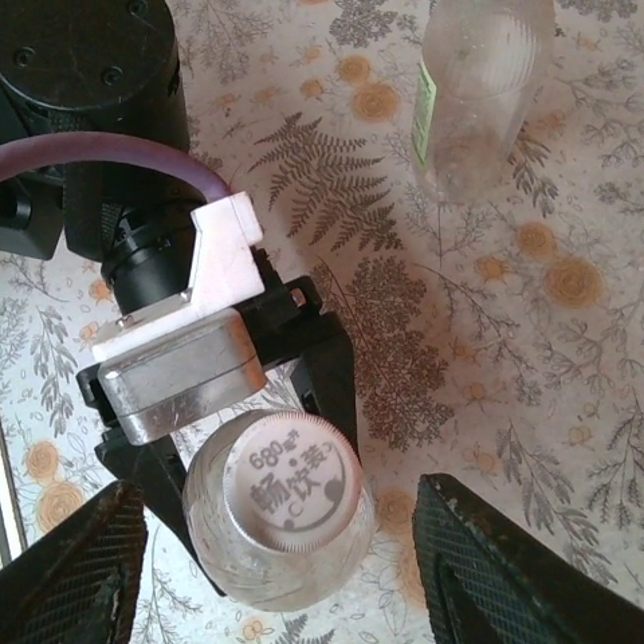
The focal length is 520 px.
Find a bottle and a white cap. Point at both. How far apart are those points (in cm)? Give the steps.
Bottle: at (486, 47), depth: about 27.1 cm
White cap: at (291, 482), depth: about 11.0 cm
Difference across the image: about 21.0 cm
Depth difference = 27.1 - 11.0 = 16.1 cm
Distance = sqrt(difference across the image^2 + depth difference^2) = sqrt(21.0^2 + 16.1^2) = 26.5 cm
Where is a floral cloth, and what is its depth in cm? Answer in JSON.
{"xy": [522, 328], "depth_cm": 36.4}
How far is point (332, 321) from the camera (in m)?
0.212
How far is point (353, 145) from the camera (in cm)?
43.2
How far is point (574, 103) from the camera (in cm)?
40.7
